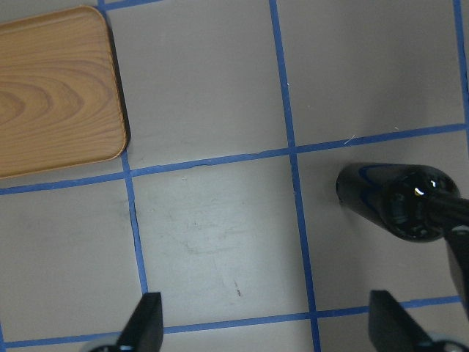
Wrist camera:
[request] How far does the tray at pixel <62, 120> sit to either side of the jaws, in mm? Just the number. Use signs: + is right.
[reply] -266
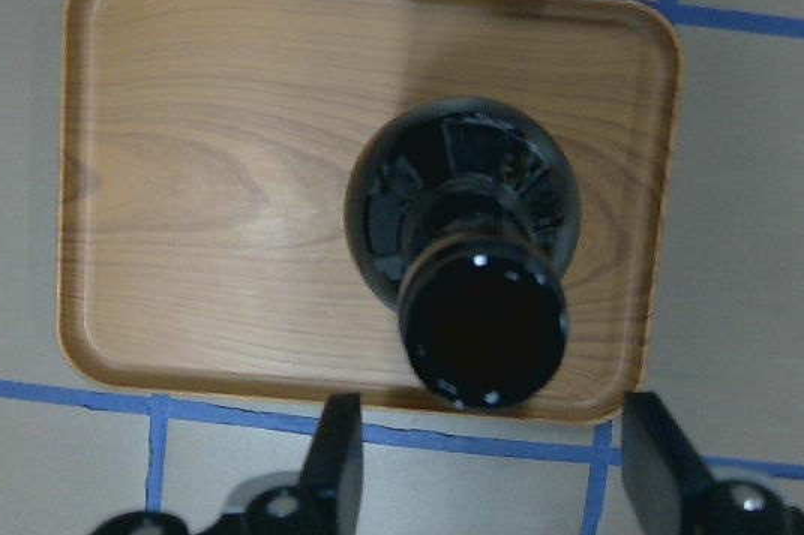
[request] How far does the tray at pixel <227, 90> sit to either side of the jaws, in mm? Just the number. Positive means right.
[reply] -120
